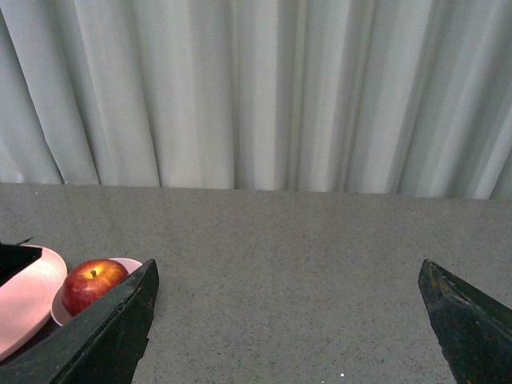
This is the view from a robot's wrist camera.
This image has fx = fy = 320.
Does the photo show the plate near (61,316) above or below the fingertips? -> Below
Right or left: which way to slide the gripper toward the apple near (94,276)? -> Left
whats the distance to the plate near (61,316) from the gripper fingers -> 40.4cm
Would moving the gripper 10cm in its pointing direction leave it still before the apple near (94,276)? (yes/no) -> Yes
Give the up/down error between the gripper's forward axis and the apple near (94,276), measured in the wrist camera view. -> 20.6cm down
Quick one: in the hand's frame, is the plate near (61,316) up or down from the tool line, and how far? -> 25.6cm down
